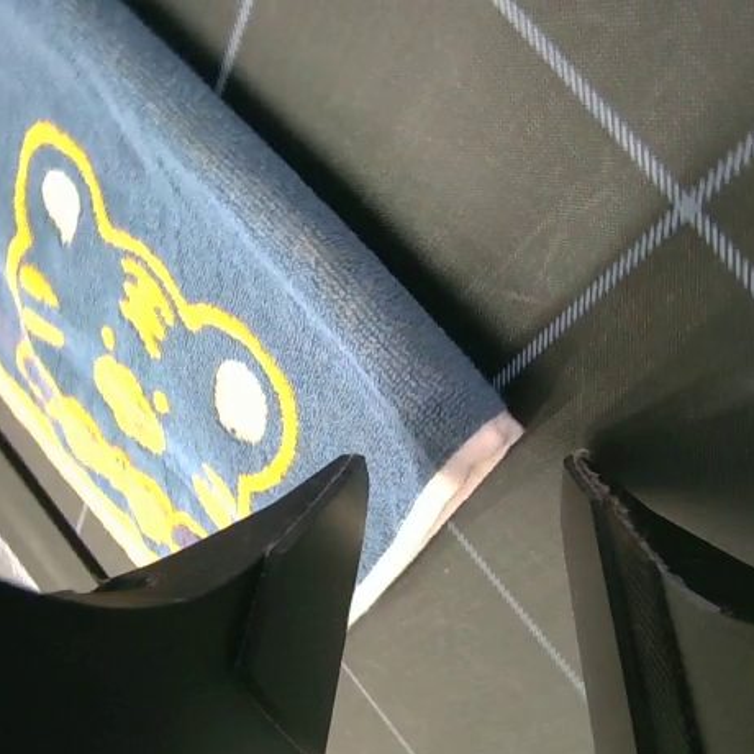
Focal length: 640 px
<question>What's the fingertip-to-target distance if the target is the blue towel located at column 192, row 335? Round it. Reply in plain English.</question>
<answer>The straight-line distance between the gripper tips and the blue towel located at column 192, row 335 is 10 cm.</answer>
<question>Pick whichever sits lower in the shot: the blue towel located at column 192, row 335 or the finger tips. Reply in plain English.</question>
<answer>The finger tips are lower in the shot.</answer>
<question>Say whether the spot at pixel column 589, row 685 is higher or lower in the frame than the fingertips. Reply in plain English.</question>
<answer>The spot at pixel column 589, row 685 is lower in the frame.</answer>
